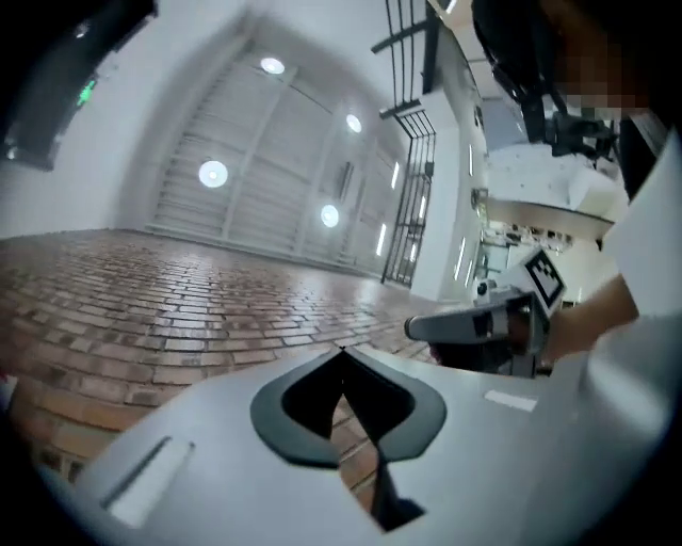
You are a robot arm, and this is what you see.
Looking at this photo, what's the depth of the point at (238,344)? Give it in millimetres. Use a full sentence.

The point at (238,344) has a depth from the camera of 416mm.

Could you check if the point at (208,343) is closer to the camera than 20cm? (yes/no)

no

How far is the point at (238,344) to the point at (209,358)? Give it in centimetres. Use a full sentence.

The point at (238,344) and the point at (209,358) are 10.6cm apart.

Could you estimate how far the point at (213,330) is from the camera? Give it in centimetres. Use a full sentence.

The camera is separated from the point at (213,330) by 43.2cm.

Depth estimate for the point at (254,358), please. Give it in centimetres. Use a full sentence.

The point at (254,358) appears at a camera distance of 38.5cm.

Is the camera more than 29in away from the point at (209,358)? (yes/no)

no

